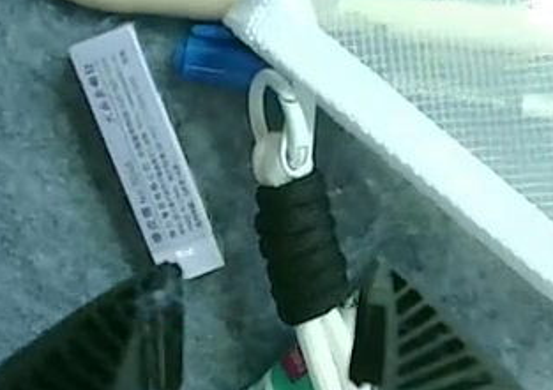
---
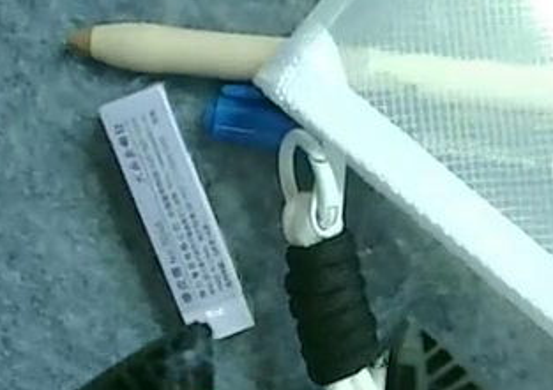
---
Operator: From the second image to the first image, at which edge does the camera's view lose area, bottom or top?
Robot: top
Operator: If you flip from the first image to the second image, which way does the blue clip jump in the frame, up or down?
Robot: down
